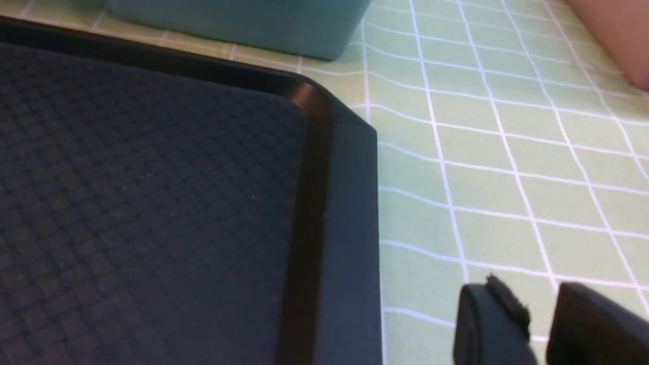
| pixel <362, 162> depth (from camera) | 11.6 inches |
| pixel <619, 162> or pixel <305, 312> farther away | pixel <619, 162> |
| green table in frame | YES |
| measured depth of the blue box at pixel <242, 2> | 14.0 inches |
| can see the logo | NO |
